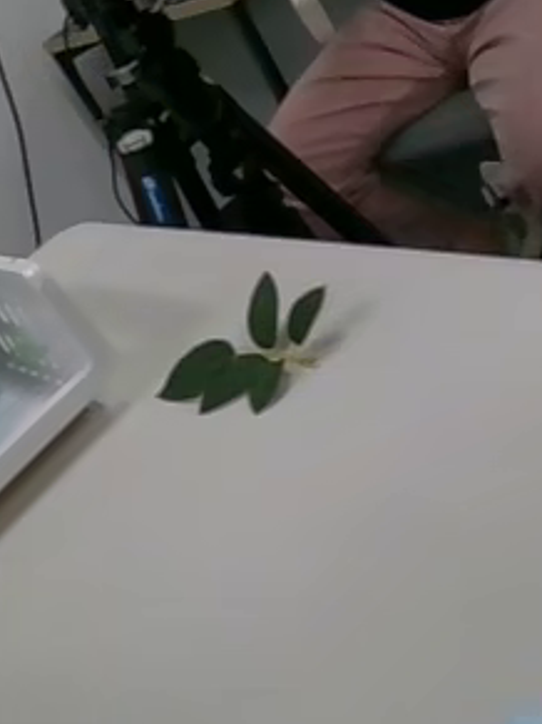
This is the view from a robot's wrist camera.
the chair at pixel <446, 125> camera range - 162 centimeters
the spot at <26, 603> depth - 61 centimeters
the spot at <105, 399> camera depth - 77 centimeters
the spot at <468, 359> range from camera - 58 centimeters
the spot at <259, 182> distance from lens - 116 centimeters
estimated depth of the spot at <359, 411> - 59 centimeters
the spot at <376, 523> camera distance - 51 centimeters
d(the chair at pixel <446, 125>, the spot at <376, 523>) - 122 centimeters
